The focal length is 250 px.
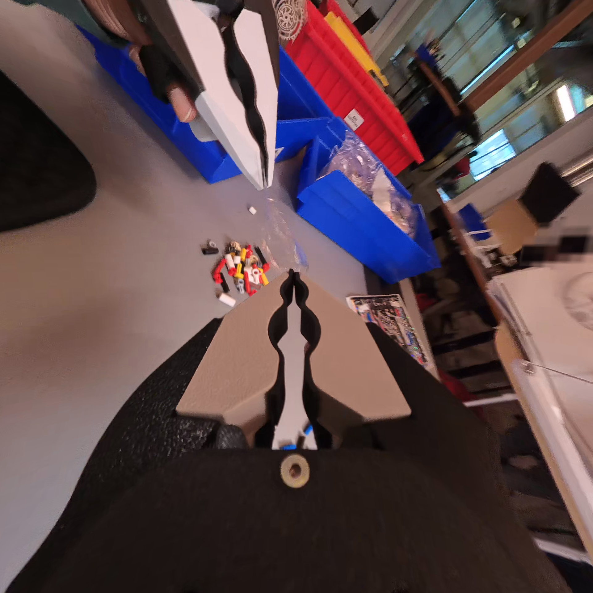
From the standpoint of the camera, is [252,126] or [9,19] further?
[9,19]

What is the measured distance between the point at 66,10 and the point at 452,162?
20.165ft

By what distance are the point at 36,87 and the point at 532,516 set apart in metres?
3.32

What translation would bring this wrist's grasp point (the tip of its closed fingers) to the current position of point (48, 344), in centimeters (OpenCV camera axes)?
(-16.2, 4.6, 0.9)

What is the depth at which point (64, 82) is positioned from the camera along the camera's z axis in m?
0.25

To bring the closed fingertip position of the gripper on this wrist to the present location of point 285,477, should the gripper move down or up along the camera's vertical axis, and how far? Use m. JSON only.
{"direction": "down", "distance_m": 0.050}

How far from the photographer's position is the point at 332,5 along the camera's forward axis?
40.48 inches

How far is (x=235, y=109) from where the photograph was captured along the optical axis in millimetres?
156

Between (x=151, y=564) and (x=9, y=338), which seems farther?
(x=9, y=338)

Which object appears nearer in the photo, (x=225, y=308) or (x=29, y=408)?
(x=29, y=408)

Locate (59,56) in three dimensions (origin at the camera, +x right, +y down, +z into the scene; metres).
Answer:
(-0.250, -0.253, 0.262)

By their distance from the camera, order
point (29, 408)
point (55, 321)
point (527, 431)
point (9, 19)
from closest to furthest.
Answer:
point (29, 408) → point (55, 321) → point (9, 19) → point (527, 431)

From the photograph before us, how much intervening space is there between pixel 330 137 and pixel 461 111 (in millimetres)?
3064

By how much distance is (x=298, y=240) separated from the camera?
393mm

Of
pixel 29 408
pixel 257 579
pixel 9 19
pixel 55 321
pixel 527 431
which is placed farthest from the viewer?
pixel 527 431

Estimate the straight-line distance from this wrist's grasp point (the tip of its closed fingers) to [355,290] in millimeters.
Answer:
307

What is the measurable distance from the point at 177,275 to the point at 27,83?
0.724 ft

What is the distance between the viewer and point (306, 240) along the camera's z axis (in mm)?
408

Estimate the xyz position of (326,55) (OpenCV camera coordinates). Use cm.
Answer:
(6.0, -48.3, 50.0)

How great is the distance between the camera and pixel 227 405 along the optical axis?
0.214ft

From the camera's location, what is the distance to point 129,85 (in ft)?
0.93

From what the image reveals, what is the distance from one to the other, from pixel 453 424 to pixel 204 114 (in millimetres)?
197

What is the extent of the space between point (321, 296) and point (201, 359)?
0.181 feet

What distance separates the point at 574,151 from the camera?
3.67 meters

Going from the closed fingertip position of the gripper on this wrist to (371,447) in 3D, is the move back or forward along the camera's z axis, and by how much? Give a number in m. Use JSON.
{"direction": "back", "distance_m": 0.095}

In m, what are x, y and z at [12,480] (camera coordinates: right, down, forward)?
(-0.149, 0.097, 0.131)

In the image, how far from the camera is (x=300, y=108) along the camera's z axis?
0.47 m
